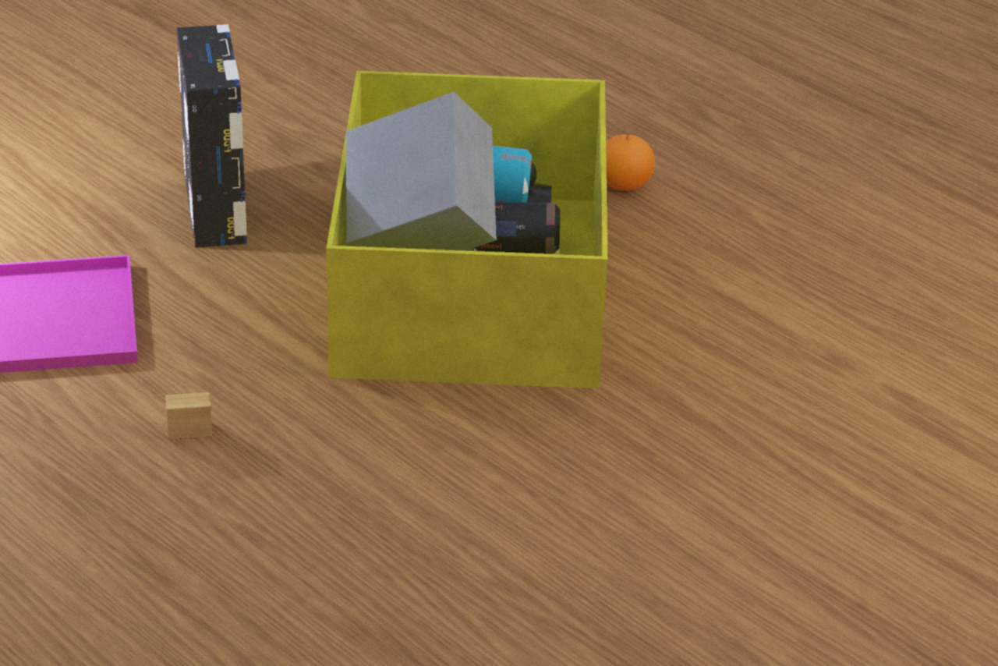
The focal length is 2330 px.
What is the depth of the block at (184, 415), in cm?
243.4
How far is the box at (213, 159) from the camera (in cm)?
278.7
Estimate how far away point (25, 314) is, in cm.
266.3
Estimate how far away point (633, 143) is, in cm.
289.9
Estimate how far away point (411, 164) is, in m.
2.557
